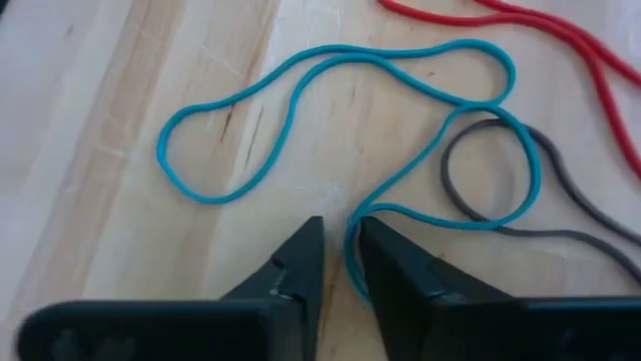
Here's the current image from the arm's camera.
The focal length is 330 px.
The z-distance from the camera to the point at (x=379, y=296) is 9 cm.
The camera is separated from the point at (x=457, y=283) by 6 cm.
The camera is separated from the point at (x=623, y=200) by 10 cm.
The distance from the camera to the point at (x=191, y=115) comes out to 12 cm.
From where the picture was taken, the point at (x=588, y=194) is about 10 cm away.
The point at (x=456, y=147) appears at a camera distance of 10 cm.
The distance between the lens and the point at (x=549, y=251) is 9 cm.
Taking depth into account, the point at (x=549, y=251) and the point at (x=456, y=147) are 4 cm apart.
